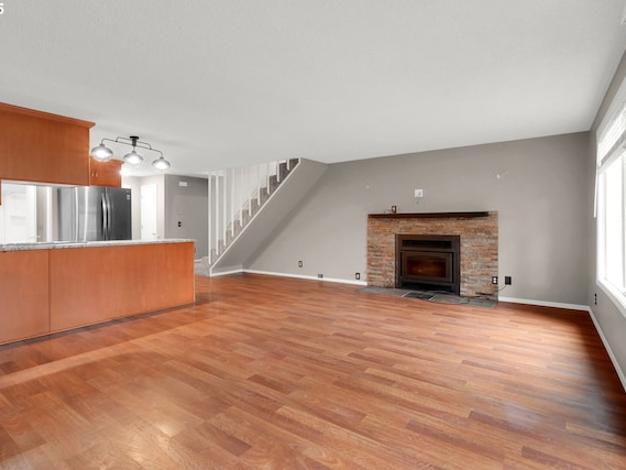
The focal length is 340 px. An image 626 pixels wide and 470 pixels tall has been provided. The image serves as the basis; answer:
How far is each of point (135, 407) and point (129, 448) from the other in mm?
439

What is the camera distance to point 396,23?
2.11 m

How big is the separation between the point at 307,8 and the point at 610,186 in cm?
357

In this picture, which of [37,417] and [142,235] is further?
[142,235]

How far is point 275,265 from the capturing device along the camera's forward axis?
7964 millimetres

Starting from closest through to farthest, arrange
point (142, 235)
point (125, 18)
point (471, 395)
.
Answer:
point (125, 18)
point (471, 395)
point (142, 235)

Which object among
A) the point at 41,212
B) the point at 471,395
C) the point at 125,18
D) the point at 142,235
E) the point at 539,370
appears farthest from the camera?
the point at 142,235

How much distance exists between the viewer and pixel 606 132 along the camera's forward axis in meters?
3.37

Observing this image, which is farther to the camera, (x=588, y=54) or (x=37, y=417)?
(x=588, y=54)

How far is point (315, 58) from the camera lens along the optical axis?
2.54m

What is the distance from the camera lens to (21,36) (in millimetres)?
2173

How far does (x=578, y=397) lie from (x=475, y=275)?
326 cm

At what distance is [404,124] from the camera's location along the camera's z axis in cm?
429

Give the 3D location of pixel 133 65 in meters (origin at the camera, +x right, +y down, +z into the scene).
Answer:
(-1.37, -1.30, 2.60)

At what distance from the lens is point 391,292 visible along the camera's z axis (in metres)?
5.96

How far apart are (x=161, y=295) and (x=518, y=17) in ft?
15.4

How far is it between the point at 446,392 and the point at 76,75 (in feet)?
12.2

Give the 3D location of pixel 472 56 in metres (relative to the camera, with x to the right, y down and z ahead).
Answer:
(1.17, -1.30, 2.54)

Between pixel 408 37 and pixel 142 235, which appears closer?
pixel 408 37

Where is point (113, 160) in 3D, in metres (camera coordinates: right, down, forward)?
(-3.26, -1.22, 5.56)

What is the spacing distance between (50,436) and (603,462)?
2.90 metres

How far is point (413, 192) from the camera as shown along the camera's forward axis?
20.0 ft

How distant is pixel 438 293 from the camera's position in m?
5.82
